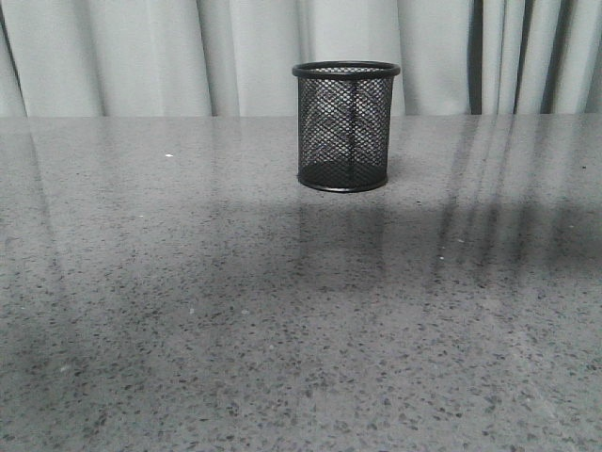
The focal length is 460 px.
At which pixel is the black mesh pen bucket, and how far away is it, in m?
(349, 154), 0.371 m
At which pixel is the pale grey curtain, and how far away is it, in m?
(58, 57), 0.637 m
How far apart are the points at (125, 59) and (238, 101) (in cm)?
17.5
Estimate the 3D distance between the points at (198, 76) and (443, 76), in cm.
35.9
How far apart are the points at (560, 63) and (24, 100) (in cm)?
78.7
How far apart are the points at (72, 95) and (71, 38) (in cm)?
7.6
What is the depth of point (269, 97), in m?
0.662
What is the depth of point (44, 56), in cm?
63.7
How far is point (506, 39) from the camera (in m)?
0.646
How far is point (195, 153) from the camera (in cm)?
68.6
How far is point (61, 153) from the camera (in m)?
0.687
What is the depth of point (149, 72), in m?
0.691
